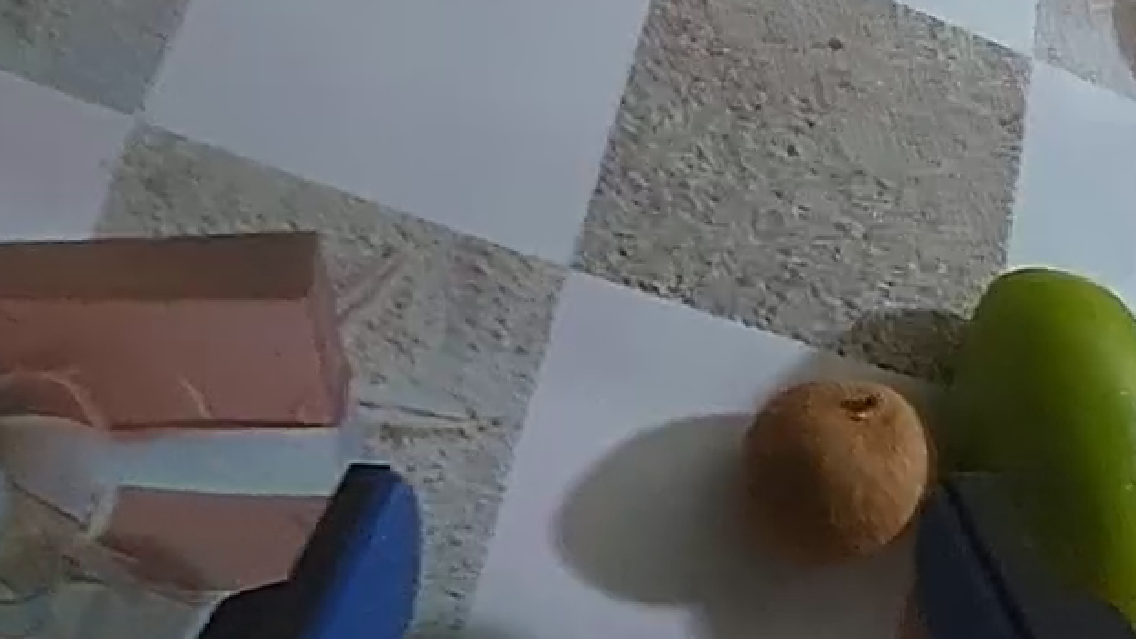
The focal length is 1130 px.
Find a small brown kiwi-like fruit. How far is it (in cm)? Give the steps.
Location: (836, 460)
Edges: (745, 470), (930, 470)
Apparent span = 930 − 745 = 185 px
Real span ≈ 2.4 cm
Depth = focal length × real span ÷ apparent span = 1130 × 2.4 ÷ 185 = 14.7 cm
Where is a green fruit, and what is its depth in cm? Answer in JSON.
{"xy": [1071, 403], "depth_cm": 13.6}
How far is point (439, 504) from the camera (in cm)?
14.4
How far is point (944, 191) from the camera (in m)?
0.177
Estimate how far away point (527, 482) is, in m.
0.148
